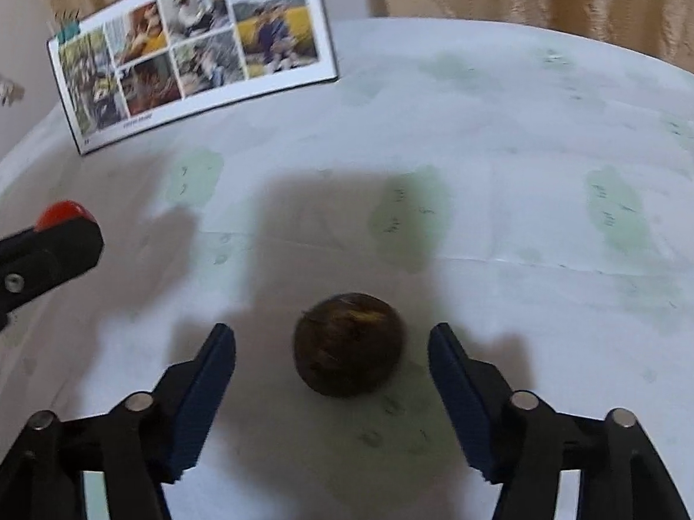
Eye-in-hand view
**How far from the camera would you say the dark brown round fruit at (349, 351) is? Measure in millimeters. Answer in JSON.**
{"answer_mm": 114}

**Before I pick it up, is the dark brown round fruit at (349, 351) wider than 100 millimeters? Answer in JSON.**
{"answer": false}

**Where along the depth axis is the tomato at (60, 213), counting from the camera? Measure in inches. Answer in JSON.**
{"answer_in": 4.0}

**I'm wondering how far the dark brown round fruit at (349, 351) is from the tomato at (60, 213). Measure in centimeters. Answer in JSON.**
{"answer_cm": 11.1}

